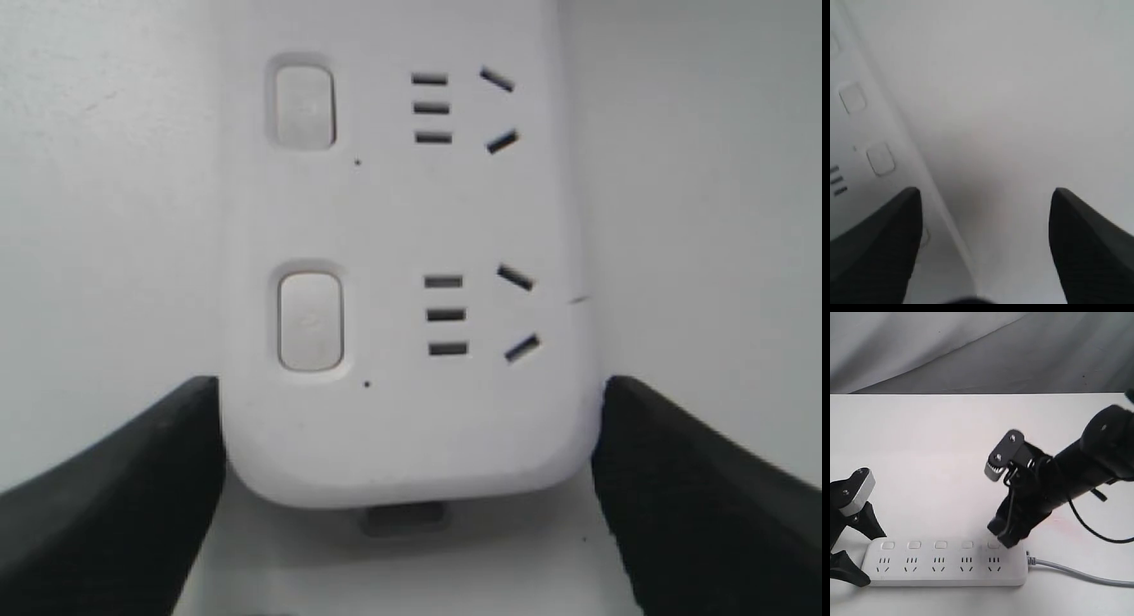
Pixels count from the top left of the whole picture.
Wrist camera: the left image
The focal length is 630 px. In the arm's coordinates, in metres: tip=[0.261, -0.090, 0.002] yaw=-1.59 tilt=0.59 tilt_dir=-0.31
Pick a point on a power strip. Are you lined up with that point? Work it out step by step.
Power strip: pixel (411, 425)
Going straight down, the gripper lands at: (418, 448)
Gap right in the picture: about -0.003 m
Gap up in the picture: about 0.005 m
Picture right, in the arm's axes = (cos(yaw), sin(yaw)) = (cos(-1.59), sin(-1.59)) = (-0.019, -1.000)
Picture up, in the arm's axes = (-sin(yaw), cos(yaw)) = (1.000, -0.019)
Move = gap right * picture right + gap up * picture up = -0.003 * (-0.019, -1.000) + 0.005 * (1.000, -0.019) = (0.005, 0.003) m
Target = tip + move = (0.261, -0.090) + (0.005, 0.003) = (0.266, -0.087) m
Distance to move = sqrt(0.005^2 + 0.003^2) = 0.006 m
Lined up (within 0.02 m)? 0.006 < 0.02, so yes
